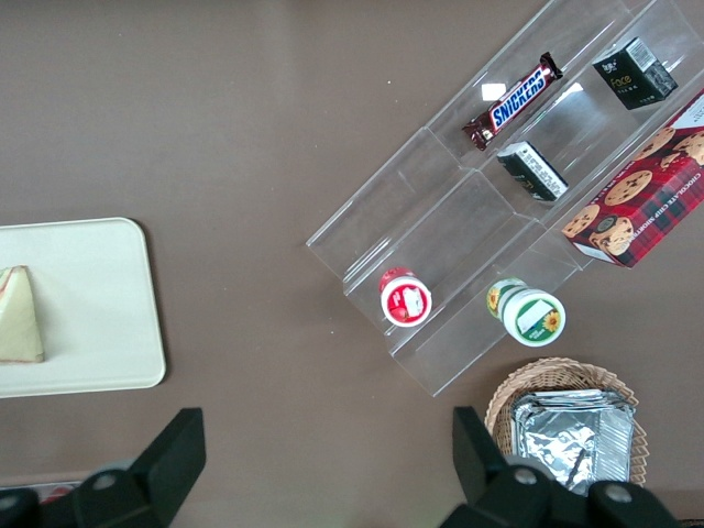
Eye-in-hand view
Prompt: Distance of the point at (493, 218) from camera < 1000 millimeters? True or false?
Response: True

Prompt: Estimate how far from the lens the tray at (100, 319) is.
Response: About 648 millimeters

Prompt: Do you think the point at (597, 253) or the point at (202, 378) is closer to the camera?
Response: The point at (597, 253)

